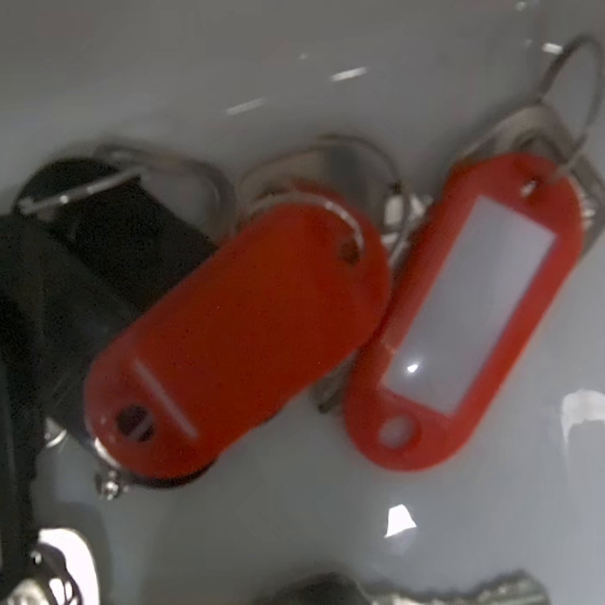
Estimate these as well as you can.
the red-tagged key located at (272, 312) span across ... 2.3 cm
